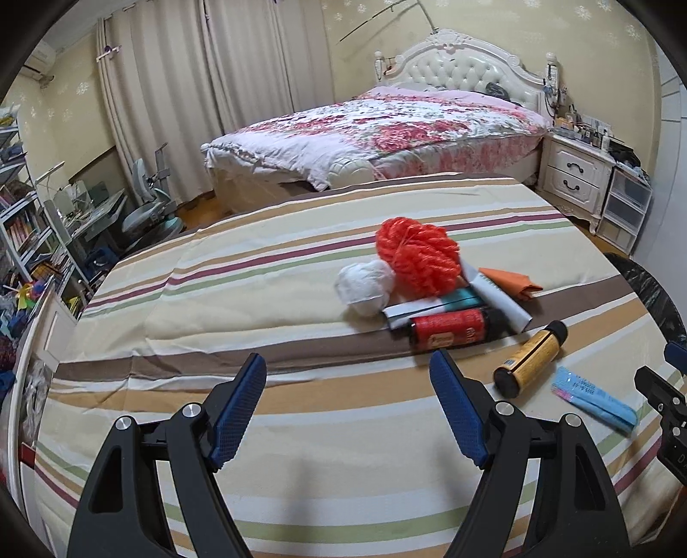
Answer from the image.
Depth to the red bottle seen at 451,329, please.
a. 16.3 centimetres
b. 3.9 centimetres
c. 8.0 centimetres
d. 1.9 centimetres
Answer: a. 16.3 centimetres
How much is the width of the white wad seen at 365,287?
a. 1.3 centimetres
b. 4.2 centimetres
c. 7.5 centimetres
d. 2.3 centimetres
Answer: b. 4.2 centimetres
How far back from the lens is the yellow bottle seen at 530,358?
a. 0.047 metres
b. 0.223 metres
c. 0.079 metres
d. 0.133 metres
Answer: d. 0.133 metres
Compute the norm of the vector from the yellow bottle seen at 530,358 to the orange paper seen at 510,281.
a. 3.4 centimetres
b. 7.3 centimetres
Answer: b. 7.3 centimetres
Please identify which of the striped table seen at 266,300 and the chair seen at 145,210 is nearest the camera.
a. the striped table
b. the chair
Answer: a. the striped table
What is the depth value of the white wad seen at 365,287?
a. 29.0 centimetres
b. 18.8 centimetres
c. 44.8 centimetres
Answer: b. 18.8 centimetres
